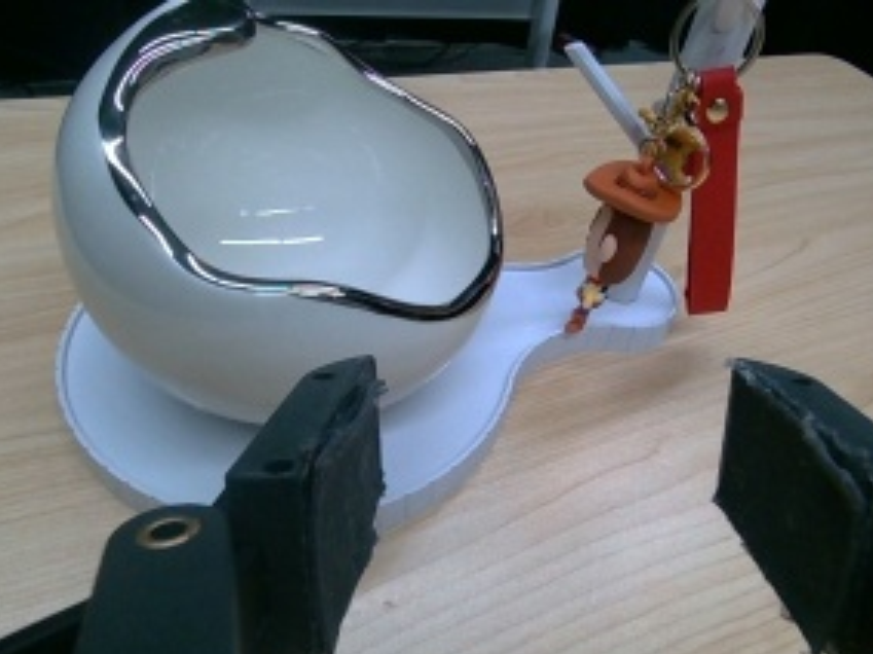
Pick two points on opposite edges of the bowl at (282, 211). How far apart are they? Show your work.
Real size ≈ 12.0 cm
Edges: (72, 101), (455, 349)
Apparent size = √((455 - 72)² + (349 - 101)²) = 456 px
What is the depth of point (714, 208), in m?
0.26
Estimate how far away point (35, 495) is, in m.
0.21
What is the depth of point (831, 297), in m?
0.36
